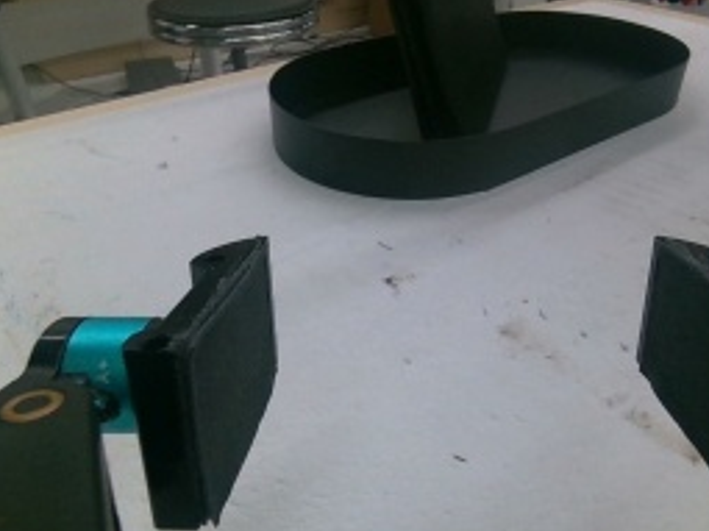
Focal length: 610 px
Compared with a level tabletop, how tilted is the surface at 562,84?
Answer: 0°
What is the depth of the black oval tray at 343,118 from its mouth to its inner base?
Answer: 29 millimeters
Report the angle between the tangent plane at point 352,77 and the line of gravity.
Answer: 18°
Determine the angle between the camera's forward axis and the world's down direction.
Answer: 54°
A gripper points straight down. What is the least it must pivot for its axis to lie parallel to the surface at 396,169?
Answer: 4°
